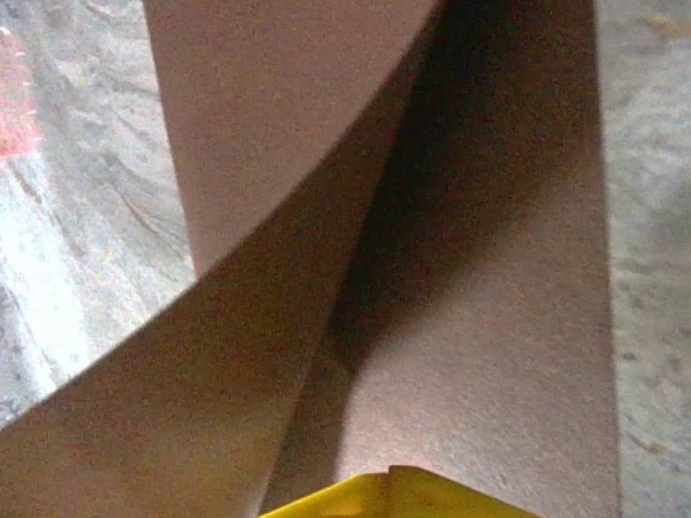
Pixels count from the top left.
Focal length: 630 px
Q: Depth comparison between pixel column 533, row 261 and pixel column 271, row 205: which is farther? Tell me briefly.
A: It would be pixel column 271, row 205.
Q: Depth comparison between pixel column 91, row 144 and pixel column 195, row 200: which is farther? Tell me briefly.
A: It would be pixel column 91, row 144.
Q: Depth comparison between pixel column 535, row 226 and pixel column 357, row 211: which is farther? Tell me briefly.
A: It would be pixel column 357, row 211.
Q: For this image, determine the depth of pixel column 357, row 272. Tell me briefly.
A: Pixel column 357, row 272 sits about 102 millimetres away.
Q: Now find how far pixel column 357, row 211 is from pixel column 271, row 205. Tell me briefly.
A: Around 30 millimetres, point to point.
